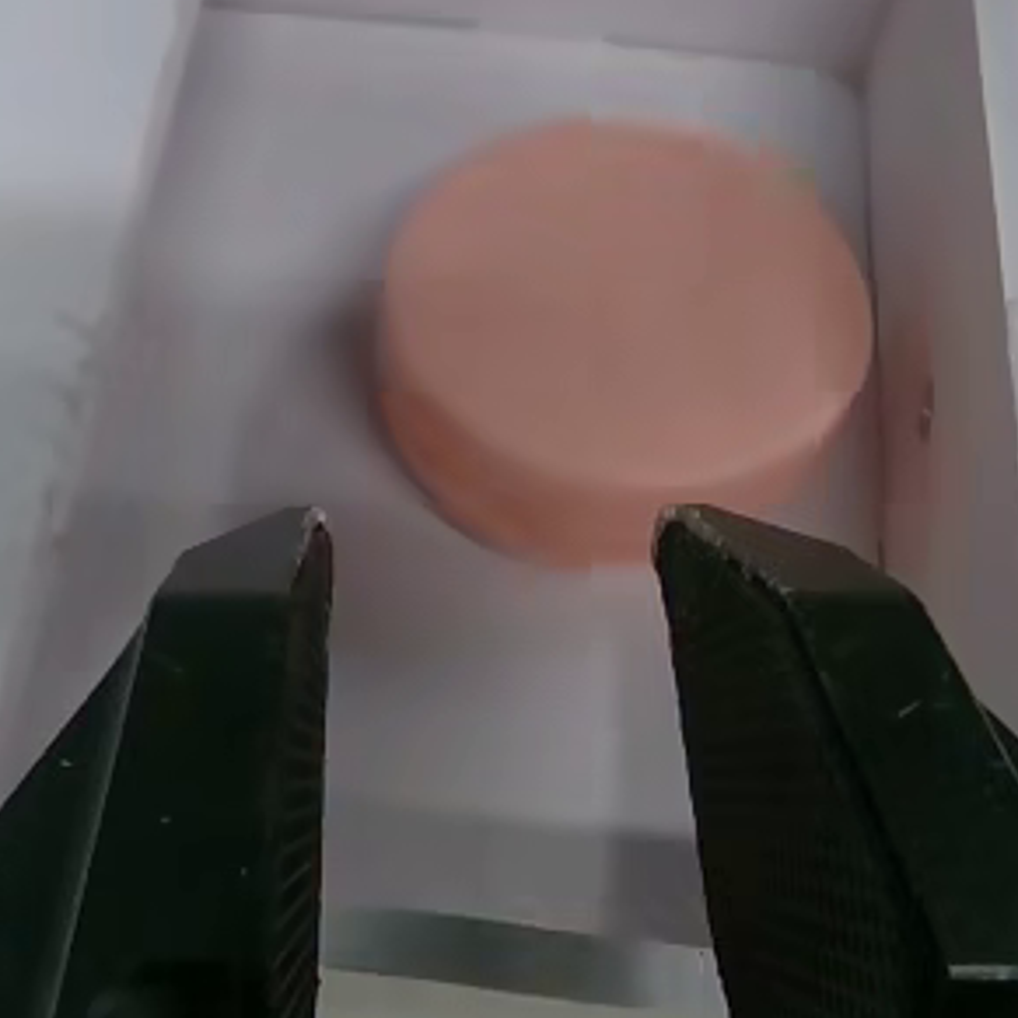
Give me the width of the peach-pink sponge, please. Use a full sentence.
The span of the peach-pink sponge from edge to edge is 0.052m.

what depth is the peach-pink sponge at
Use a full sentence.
The distance between the lens and the peach-pink sponge is 0.145m.

